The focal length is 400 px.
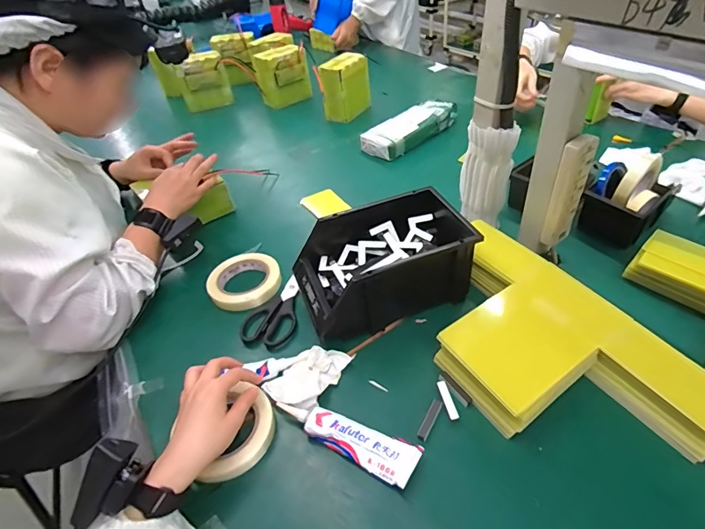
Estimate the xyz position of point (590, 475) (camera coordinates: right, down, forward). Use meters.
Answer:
(0.268, 0.237, 0.431)

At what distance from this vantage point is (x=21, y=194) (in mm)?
545

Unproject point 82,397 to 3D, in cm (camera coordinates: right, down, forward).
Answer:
(-42.9, 21.2, 69.0)

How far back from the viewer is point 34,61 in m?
0.594

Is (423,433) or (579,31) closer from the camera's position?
(579,31)

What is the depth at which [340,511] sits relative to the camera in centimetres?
42.9

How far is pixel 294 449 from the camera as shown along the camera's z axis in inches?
19.03

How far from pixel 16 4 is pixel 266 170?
0.506 meters

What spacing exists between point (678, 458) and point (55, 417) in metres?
0.890

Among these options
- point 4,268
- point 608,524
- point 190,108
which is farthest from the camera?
point 190,108

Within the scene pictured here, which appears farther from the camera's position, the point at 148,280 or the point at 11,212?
the point at 148,280

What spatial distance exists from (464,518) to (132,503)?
316 millimetres

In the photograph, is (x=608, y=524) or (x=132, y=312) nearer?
(x=608, y=524)

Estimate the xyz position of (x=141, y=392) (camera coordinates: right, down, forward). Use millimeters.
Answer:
(-276, 169, 562)

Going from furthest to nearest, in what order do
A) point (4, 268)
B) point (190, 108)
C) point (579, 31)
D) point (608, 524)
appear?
point (190, 108), point (4, 268), point (608, 524), point (579, 31)

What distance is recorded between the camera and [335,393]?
0.527 m

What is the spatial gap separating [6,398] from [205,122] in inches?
37.14

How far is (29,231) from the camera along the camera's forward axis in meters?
0.541

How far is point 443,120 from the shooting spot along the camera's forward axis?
3.421 ft

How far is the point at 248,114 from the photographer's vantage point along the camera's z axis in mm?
1327

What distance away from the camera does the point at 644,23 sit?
1.014ft

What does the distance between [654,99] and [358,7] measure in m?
1.153

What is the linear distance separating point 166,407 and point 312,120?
912mm
